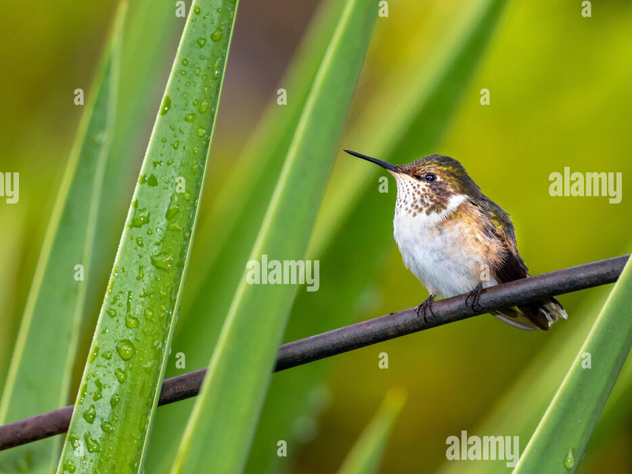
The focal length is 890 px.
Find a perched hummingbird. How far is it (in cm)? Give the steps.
Pixel: (457, 238)
Edges: (348, 150), (543, 329)
Span in the image = √((543 - 348)² + (329 - 150)²) = 265 px
Real span ≈ 6.3 cm
Distance = focal length × real span / span in the image = 890 × 6.3 / 265 = 21.2 cm
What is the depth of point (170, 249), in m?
0.133
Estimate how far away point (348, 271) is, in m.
0.203
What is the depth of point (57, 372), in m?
0.175
